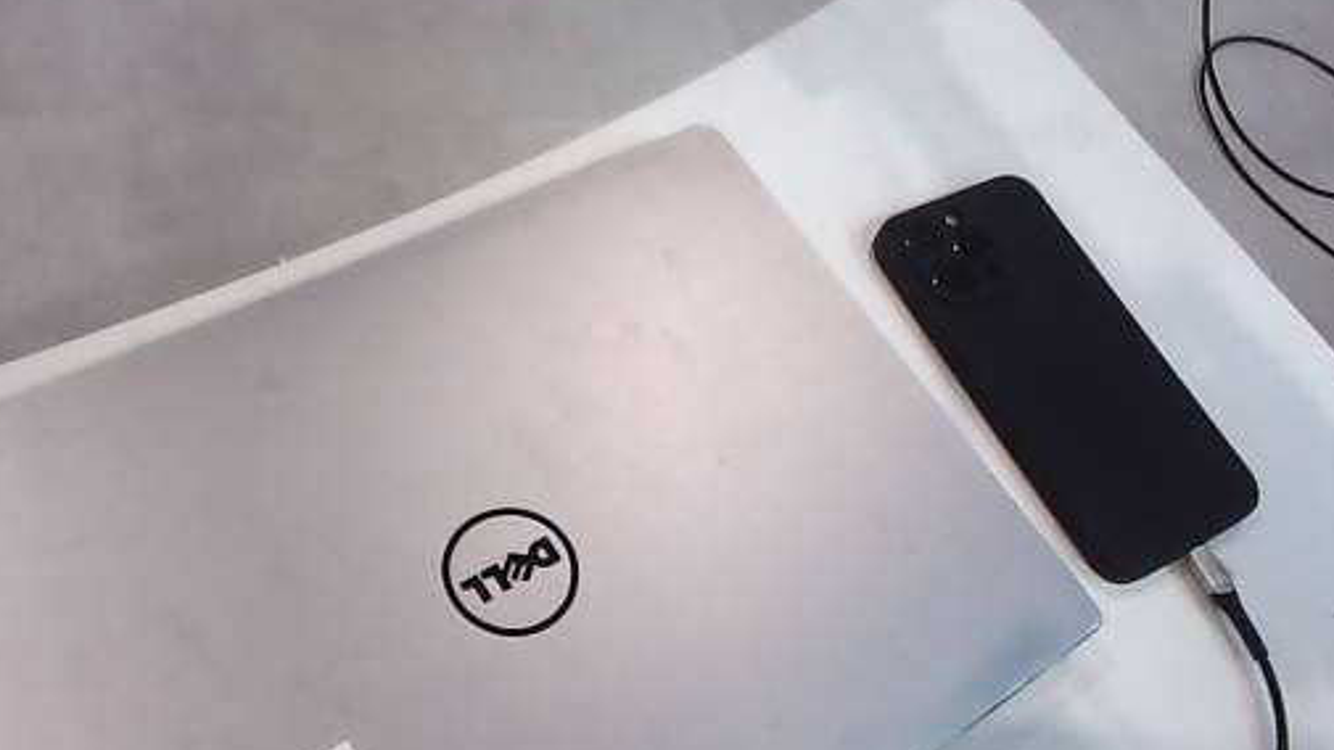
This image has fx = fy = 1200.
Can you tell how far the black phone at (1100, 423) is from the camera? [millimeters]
437mm.
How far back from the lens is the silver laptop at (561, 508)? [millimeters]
366mm.
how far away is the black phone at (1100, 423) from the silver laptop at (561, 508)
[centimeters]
20.5cm.
